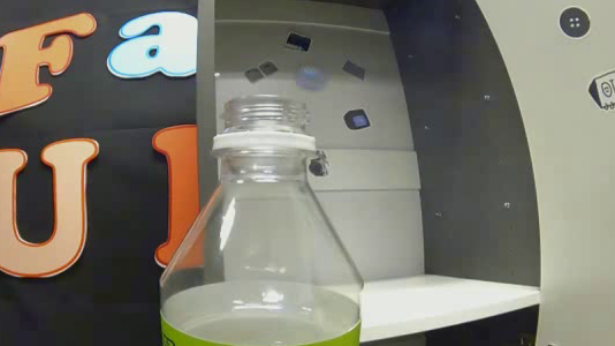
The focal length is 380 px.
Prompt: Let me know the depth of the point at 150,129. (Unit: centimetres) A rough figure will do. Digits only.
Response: 69

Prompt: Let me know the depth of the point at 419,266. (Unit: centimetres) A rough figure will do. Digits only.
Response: 62

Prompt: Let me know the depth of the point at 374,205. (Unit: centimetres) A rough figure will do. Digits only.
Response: 61

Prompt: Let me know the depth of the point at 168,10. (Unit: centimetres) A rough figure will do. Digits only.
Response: 79

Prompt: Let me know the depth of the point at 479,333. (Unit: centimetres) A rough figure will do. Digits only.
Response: 43

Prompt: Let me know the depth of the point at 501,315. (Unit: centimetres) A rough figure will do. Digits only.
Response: 40

